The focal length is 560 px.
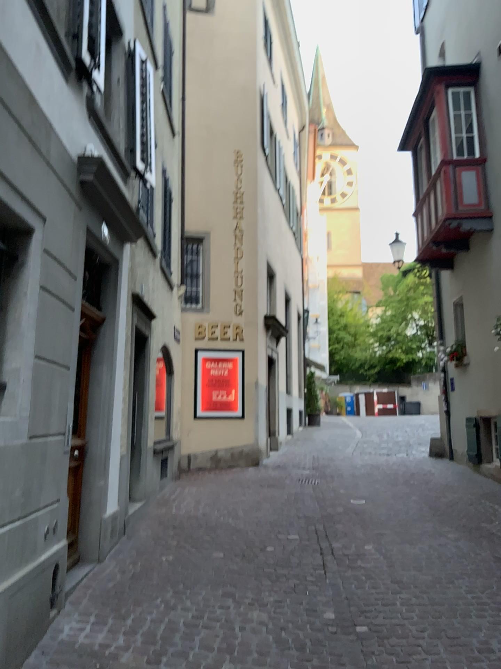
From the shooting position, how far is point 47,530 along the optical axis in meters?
3.35

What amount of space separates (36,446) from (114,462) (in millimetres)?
1876

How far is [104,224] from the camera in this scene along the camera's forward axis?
4395 millimetres

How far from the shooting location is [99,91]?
4.15 metres

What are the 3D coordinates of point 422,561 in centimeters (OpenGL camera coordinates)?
(145, -194, -476)

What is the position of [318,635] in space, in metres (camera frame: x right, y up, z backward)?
(0.41, -1.86, -3.46)

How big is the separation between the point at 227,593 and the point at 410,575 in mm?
1516

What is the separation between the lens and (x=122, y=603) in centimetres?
373

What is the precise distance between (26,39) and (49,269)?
1194 mm

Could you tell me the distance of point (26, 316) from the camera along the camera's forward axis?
9.59 ft

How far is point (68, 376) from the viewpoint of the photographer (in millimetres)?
3709

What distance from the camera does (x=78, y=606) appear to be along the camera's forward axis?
365 centimetres

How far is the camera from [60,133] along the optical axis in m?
3.41

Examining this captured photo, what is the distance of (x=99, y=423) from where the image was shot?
470cm

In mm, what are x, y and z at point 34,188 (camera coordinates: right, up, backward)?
(-1147, 760, -2959)

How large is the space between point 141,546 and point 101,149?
3.30m

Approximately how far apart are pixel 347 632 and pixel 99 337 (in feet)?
9.55
